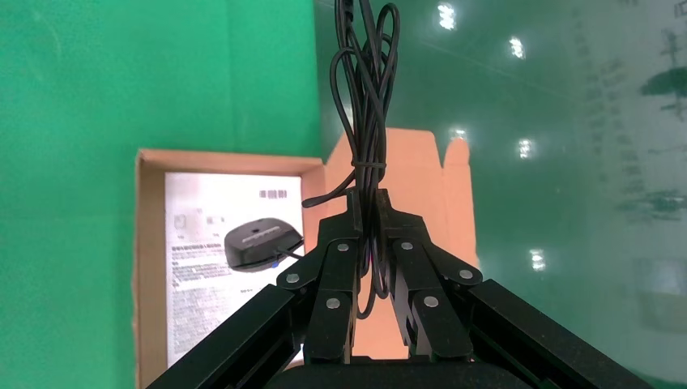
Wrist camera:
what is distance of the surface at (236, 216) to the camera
14.8 in.
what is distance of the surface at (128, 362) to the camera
12.1 in.
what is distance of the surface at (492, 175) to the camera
22.9 in.
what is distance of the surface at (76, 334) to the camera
11.4 in.
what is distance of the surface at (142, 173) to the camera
12.8 in.
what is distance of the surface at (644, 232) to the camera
29.6 in.
